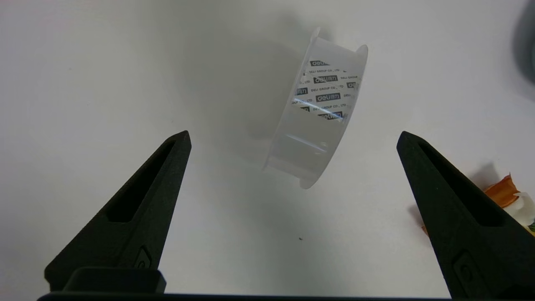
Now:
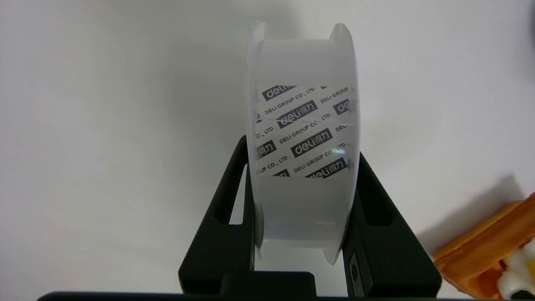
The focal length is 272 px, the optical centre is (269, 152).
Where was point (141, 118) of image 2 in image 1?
[198, 83]
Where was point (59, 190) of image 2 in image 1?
[120, 136]
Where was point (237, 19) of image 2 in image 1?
[286, 14]
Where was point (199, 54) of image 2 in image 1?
[252, 38]
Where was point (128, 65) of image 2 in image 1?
[194, 40]
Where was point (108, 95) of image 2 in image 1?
[174, 62]
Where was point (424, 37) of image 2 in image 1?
[432, 45]
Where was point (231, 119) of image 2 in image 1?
[271, 93]
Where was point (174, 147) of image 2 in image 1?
[222, 110]
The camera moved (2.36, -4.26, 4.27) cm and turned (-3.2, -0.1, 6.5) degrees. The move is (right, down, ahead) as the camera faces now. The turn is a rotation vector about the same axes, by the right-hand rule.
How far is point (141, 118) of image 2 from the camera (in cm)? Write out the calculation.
Same point in image 1: (198, 83)
Lens distortion: small
Corrected for the turn = (198, 83) rotated by (3.2, 0.1, -6.5) degrees = (189, 75)
Shift in x = 189 − 141 = 48 px
Pixels from centre = 189 − 269 = -80 px
Depth = (focal length × move right − pixels from centre × move ahead) ÷ shift = (272 × 2.36 − (-80) × 4.27) ÷ 48 = (641.92 − (-341.6)) ÷ 48 = 983.52 ÷ 48 = 20.5 cm
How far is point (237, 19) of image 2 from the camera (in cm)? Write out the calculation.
Same point in image 1: (286, 14)
Lens distortion: small
Corrected for the turn = (286, 14) rotated by (3.2, 0.1, -6.5) degrees = (270, -7)
Shift in x = 270 − 237 = 33 px
Pixels from centre = 270 − 269 = 1 px
Depth = (focal length × move right − pixels from centre × move ahead) ÷ shift = (272 × 2.36 − 1 × 4.27) ÷ 33 = (641.92 − 4.27) ÷ 33 = 637.65 ÷ 33 = 19.3 cm
